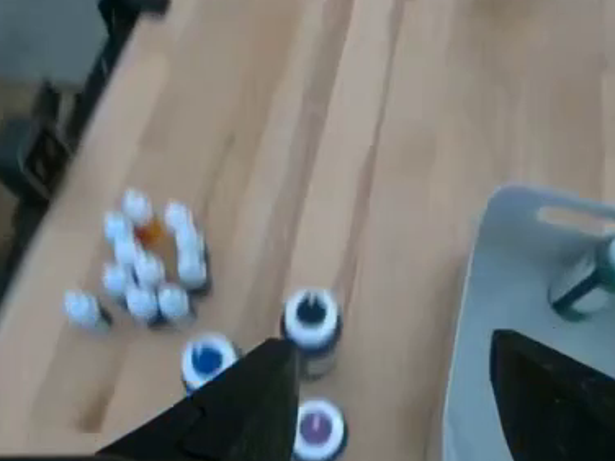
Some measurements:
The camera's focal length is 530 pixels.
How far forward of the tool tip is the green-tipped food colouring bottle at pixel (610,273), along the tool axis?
The green-tipped food colouring bottle at pixel (610,273) is 19.5 cm ahead.
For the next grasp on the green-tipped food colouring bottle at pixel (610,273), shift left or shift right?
right
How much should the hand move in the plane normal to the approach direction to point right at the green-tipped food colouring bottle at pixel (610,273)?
To line the gripper up with the green-tipped food colouring bottle at pixel (610,273) in its own frame, it should move 14.6 cm to the right and 6.2 cm down.
